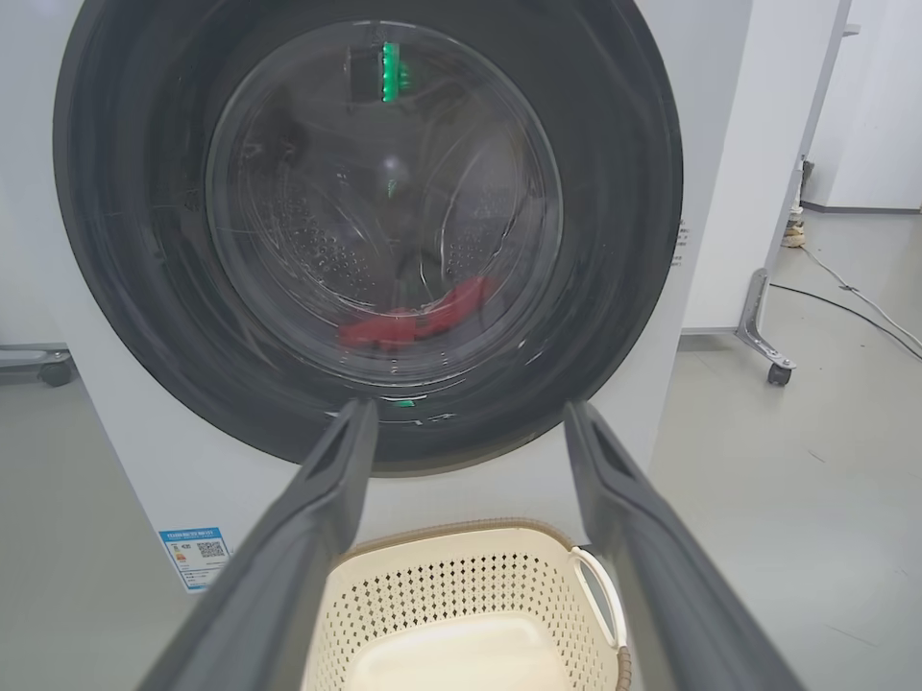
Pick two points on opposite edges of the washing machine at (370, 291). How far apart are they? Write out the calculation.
Physical size ≈ 54.7 cm
Opposite edges: (47, 295), (684, 289)
Size in pixels = √((684 - 47)² + (295 - 289)²) = 637 px
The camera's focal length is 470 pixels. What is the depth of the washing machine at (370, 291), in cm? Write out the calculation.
Distance = focal length · physical size / size in pixels = 470 · 54.7 / 637 = 40.4 cm
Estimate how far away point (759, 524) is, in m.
0.685
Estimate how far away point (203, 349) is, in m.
0.391
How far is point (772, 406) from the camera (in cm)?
97.0
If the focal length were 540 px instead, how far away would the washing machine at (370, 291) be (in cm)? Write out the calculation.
Distance = focal length · physical size / size in pixels = 540 · 54.7 / 637 = 46.4 cm
